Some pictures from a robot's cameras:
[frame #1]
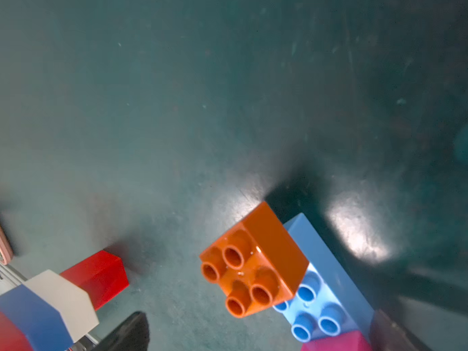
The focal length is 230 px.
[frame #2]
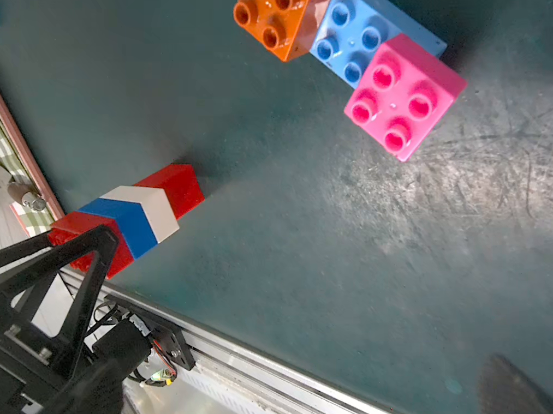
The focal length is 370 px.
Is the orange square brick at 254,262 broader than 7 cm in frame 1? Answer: nope
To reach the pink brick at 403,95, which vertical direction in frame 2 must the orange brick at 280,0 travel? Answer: down
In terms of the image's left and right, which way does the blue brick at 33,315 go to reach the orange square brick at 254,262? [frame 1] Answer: right
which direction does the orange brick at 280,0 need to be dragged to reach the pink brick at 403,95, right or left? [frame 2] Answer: right
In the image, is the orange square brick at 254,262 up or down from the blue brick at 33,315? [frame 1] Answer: up
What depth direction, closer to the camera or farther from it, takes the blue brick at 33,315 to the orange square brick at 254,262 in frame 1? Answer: closer
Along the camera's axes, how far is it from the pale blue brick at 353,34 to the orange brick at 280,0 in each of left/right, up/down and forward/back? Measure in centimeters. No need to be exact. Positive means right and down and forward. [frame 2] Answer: -3, -1, -1
